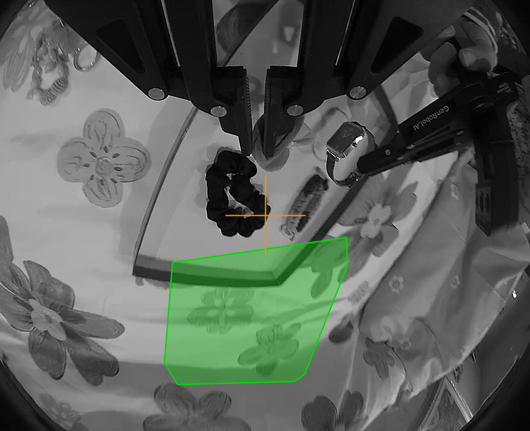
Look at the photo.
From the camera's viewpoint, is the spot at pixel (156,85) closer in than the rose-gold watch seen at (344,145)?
yes
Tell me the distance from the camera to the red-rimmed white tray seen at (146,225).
about 144 millimeters
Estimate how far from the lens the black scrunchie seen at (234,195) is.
about 172 millimeters
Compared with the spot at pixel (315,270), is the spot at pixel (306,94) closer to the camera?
yes
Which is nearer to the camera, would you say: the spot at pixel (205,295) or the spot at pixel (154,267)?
the spot at pixel (154,267)
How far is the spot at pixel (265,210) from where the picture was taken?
about 202 millimeters
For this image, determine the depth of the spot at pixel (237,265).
about 253 millimeters
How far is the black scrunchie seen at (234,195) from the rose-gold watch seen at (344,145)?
about 102 millimeters
